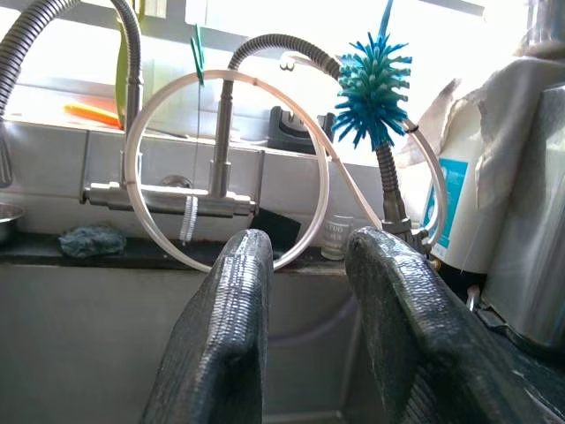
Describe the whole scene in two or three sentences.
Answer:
Two dark, ribbed gripper fingers reach toward a metal sink under a bright window. A coiled pale hose hangs in front of the metal taps, and a bristly brush stands to its right. More containers and a roll of white paper or cloth-like material are crowded along the right side.
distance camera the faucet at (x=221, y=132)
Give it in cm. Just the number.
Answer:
39
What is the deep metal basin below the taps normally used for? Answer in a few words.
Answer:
Washing dishes and other items
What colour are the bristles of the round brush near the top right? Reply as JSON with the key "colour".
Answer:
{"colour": "blue"}
